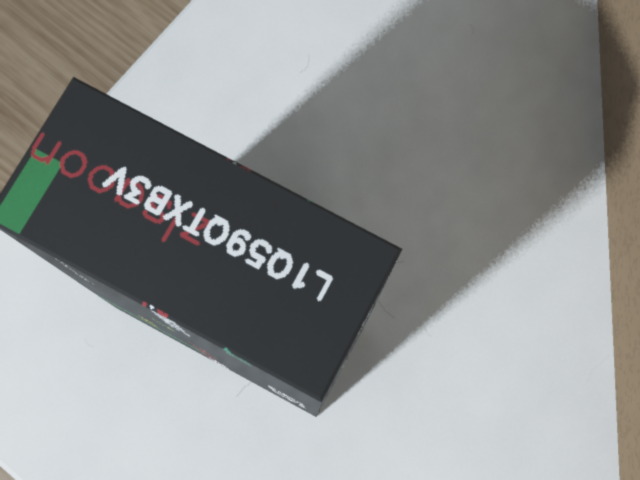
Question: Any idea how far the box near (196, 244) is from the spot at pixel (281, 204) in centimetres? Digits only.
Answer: 2.1

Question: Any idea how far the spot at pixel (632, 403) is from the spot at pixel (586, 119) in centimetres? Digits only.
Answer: 11.3

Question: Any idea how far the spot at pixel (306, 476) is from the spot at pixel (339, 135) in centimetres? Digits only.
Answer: 13.1

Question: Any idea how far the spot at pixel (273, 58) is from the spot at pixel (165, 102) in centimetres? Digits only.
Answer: 4.6

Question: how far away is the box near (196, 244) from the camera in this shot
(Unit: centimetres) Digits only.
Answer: 21.3

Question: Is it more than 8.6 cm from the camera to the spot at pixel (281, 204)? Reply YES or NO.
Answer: YES

